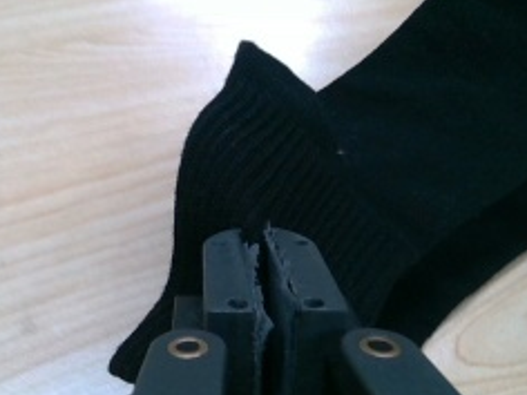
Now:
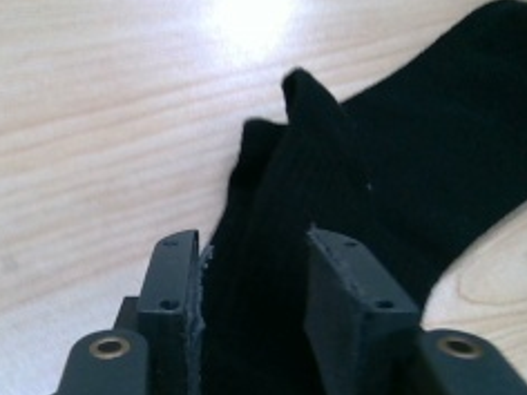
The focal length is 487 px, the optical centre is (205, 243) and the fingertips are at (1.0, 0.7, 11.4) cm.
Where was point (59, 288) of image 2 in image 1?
[73, 350]
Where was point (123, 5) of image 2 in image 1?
[139, 72]
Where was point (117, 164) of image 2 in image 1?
[129, 227]
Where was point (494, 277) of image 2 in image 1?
[493, 338]
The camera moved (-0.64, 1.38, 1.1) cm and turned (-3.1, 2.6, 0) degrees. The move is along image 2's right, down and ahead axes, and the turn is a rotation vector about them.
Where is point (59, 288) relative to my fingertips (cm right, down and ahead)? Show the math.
Same point in image 1: (73, 350)
Lens distortion: small
Corrected for the turn = (73, 350) rotated by (3.1, -2.6, 0) degrees = (50, 324)
Parallax in y = 324 - 288 = 36 px
Pixels from centre = 324 - 243 = 81 px
Depth = (focal length * move down - pixels from centre * move ahead) / parallax = (487 * 1.38 - 81 * 1.1) / 36 = (672.06 - 89.1) / 36 = 582.96 / 36 = 16.2 cm
Right of the camera = (x - centre x) * depth / focal length = (59 - 205) * 16.2 / 487 = -4.9 cm
Down from the camera = (y - centre y) * depth / focal length = (288 - 243) * 16.2 / 487 = 1.5 cm
Offset = (right, down, depth) - fingertips = (-4.9, 1.5, 16.2) - (1.0, 0.7, 11.4) = (-5.9, 0.8, 4.8) cm
Between the fingers? no
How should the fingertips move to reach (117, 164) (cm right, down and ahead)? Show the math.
Same point in image 1: (129, 227)
Lens distortion: small
Corrected for the turn = (129, 227) rotated by (3.1, -2.6, 0) degrees = (106, 200)
Parallax in y = 200 - 164 = 36 px
Pixels from centre = 200 - 243 = -43 px
Depth = (focal length * move down - pixels from centre * move ahead) / parallax = (487 * 1.38 - (-43) * 1.1) / 36 = (672.06 - (-47.3)) / 36 = 719.36 / 36 = 20.0 cm
Right of the camera = (x - centre x) * depth / focal length = (117 - 205) * 20.0 / 487 = -3.6 cm
Down from the camera = (y - centre y) * depth / focal length = (164 - 243) * 20.0 / 487 = -3.2 cm
Offset = (right, down, depth) - fingertips = (-3.6, -3.2, 20.0) - (1.0, 0.7, 11.4) = (-4.6, -3.9, 8.6) cm
Between the fingers? no
